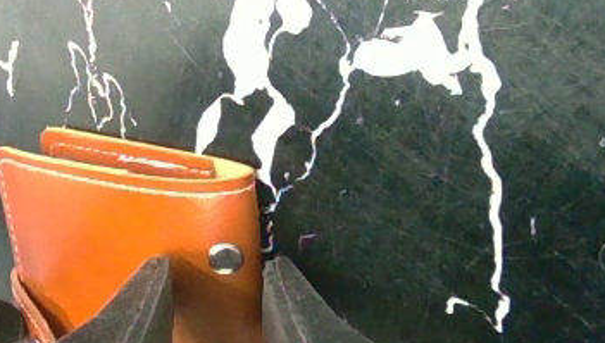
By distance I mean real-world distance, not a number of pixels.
Prompt: The spot at pixel (474,204) from the spot at pixel (97,142), distance? A rough figure will do.
Response: 3 in

Prompt: How far is the spot at pixel (174,209) located from the spot at pixel (230,321)? A rough figure will do.
Response: 1 in

Prompt: Roughly how much farther back than the spot at pixel (174,209) is the spot at pixel (97,142)? A rough figure will do.
Response: 1 in

Prompt: Which of the spot at pixel (474,204) or the spot at pixel (230,321) is the shorter distance from the camera?
Response: The spot at pixel (474,204)

Prompt: Find the depth of the spot at pixel (118,74). A rough figure will do.
Response: 6 in

Prompt: depth from camera for the spot at pixel (226,26)
A rough figure will do.
Response: 6 in

Prompt: What distance separates the spot at pixel (399,155) from the camera? A rough figure will do.
Response: 5 in

Prompt: Taking depth into account, what's the distance between the spot at pixel (118,74) and the spot at pixel (399,155)? A rough figure will do.
Response: 3 in

